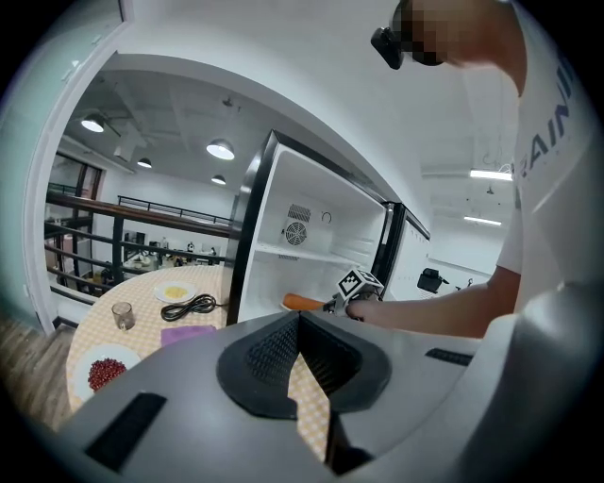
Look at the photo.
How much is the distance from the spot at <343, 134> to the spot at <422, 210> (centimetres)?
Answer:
Measured in 3D, the distance from the spot at <343, 134> to the spot at <422, 210> is 319.7 centimetres.
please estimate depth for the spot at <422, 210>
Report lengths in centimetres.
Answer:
Seen from the camera, the spot at <422, 210> lies at a depth of 291.7 centimetres.
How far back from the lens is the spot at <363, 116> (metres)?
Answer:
The spot at <363, 116> has a depth from the camera of 1.277 metres.
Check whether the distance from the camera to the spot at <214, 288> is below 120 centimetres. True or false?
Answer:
true
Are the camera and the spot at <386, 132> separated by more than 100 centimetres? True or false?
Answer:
true
